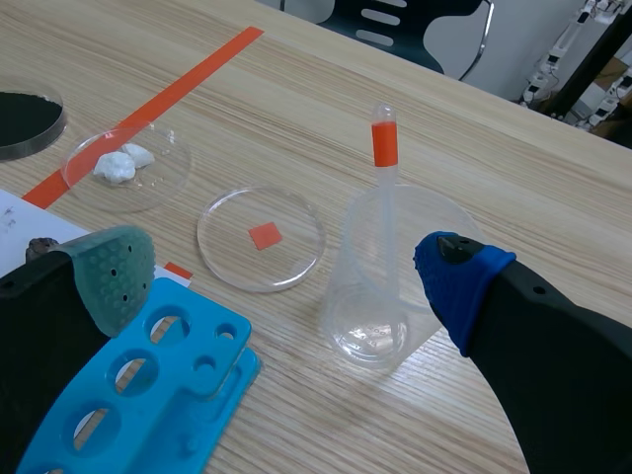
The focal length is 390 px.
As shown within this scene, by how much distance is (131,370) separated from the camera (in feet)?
0.72

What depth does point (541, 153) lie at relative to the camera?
1.391ft

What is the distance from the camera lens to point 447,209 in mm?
206

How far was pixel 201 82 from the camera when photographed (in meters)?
0.38

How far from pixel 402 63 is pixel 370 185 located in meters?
0.23

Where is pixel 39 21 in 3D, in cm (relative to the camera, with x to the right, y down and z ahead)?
(-29.0, -21.9, 39.0)

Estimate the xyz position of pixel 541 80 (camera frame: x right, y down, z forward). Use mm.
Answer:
(897, -631, 1561)

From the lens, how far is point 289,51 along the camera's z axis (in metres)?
0.45

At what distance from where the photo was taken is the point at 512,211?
0.36m

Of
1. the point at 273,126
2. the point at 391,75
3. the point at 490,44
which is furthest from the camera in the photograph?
the point at 490,44

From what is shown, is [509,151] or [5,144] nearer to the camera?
[5,144]

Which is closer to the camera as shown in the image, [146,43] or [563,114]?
[146,43]

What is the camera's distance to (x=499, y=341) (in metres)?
0.09

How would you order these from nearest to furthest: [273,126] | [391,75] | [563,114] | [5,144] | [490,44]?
1. [5,144]
2. [273,126]
3. [391,75]
4. [490,44]
5. [563,114]

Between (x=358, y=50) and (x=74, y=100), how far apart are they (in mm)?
320

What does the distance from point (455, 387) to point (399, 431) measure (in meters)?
0.05

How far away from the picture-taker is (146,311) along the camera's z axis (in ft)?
0.55

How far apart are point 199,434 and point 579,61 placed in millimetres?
1887

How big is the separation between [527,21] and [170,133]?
1548 millimetres

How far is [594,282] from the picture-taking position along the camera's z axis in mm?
327

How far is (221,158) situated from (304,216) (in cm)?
9.0

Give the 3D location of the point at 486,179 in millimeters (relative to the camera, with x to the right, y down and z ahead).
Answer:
(162, -55, 379)

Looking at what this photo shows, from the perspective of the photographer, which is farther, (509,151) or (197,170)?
(509,151)
